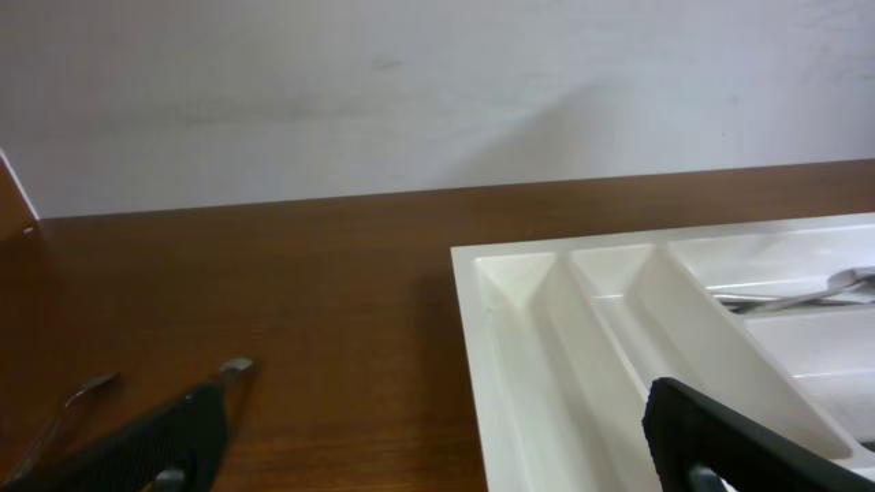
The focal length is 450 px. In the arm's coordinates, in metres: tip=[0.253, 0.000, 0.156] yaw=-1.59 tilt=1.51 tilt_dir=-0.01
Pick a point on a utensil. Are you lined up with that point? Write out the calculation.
Utensil: pixel (44, 439)
Spot straight below the gripper: below the image
Offset right in the image ≈ -0.272 m
Offset up in the image ≈ 0.124 m
Image right, in the arm's axes = (cos(yaw), sin(yaw)) = (cos(-1.59), sin(-1.59)) = (-0.019, -1.000)
Image up, in the arm's axes = (-sin(yaw), cos(yaw)) = (1.000, -0.019)
Move = offset right * image right + offset up * image up = -0.272 * (-0.019, -1.000) + 0.124 * (1.000, -0.019) = (0.129, 0.270) m
Goal = tip + move = (0.253, 0.000) + (0.129, 0.270) = (0.382, 0.270) m
Distance to move = sqrt(0.129^2 + 0.270^2) = 0.299 m
Lined up (within 0.02 m)? 0.299 >= 0.02, so no
